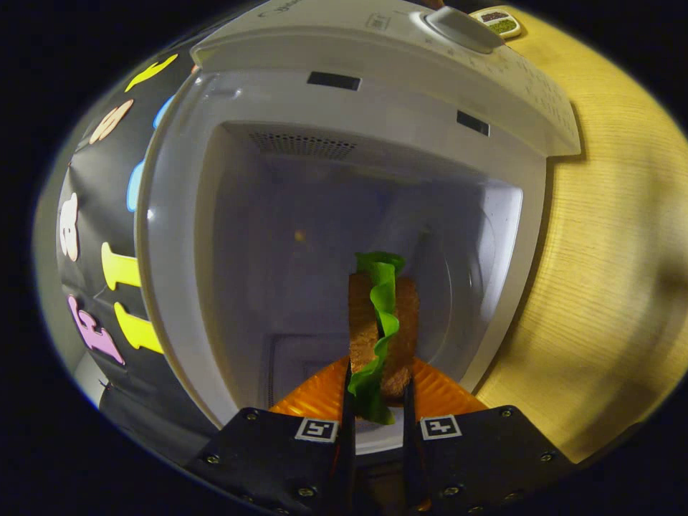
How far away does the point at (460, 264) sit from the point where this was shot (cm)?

17.4 cm

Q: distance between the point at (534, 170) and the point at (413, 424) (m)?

0.171 m

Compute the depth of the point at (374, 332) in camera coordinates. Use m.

0.104 m

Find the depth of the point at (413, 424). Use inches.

2.3 in

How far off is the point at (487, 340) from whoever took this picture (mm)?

145 mm

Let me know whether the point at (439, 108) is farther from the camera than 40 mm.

yes

